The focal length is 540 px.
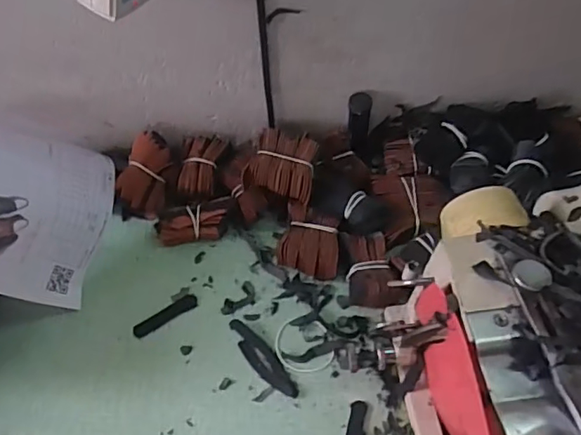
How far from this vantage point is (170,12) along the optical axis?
0.46 metres

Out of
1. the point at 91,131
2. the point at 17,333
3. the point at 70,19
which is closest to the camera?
the point at 70,19

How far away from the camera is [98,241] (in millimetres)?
533

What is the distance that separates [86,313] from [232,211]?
176 mm

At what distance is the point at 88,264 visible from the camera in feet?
1.74

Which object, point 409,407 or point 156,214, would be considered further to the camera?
point 156,214

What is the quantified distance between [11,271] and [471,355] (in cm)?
37.8

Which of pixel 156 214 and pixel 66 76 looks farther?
pixel 156 214

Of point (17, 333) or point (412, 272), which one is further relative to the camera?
point (17, 333)

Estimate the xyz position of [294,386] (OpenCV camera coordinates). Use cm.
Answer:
(0.4, 15.2, 48.0)

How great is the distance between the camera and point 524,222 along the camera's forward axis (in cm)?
40.2

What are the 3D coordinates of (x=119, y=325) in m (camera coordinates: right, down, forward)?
(-0.164, 0.103, 0.505)

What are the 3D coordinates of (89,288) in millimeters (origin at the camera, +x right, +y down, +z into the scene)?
(-199, 70, 523)

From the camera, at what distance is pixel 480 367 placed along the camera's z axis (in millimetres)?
356

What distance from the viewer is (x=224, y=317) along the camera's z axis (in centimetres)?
51.3

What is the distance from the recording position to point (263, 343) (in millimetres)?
501

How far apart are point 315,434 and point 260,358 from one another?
0.08m

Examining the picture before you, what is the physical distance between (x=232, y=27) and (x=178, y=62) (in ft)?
0.20

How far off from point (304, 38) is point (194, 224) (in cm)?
21.0

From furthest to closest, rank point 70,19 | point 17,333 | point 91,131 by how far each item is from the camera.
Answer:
point 91,131, point 17,333, point 70,19

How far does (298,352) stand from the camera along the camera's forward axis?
0.49 meters

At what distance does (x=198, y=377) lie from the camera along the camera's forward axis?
48.3cm

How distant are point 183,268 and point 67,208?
0.13 m
